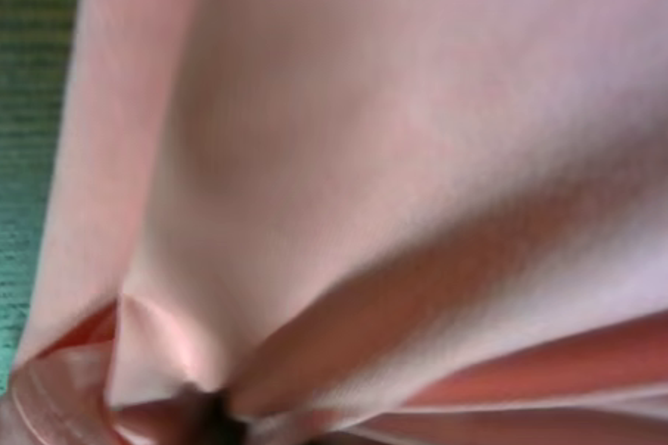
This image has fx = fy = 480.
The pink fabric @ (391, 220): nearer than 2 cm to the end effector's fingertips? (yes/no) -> no
